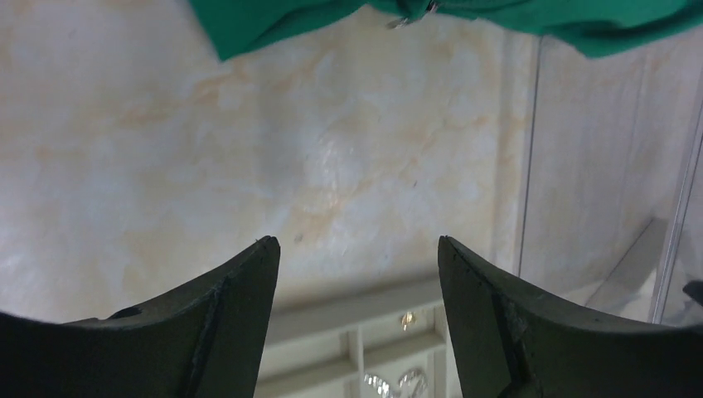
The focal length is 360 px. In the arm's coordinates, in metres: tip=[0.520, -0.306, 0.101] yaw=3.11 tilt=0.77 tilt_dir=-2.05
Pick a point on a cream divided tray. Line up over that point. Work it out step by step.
Cream divided tray: at (360, 347)
Spot straight below the gripper: (308, 209)
Error right in the picture ≈ 0.031 m
Error up in the picture ≈ -0.096 m
Picture right, in the arm's axes = (cos(yaw), sin(yaw)) = (cos(3.11), sin(3.11)) = (-1.000, 0.032)
Picture up, in the arm's axes = (-sin(yaw), cos(yaw)) = (-0.032, -1.000)
Move = error right × picture right + error up × picture up = 0.031 × (-1.000, 0.032) + (-0.096) × (-0.032, -1.000) = (-0.028, 0.097) m
Target = tip + move = (0.520, -0.306) + (-0.028, 0.097) = (0.492, -0.209) m
Length of the move = √((-0.028)² + 0.097²) = 0.101 m
Lined up already (within 0.02 m)? 0.101 ≥ 0.02, so no
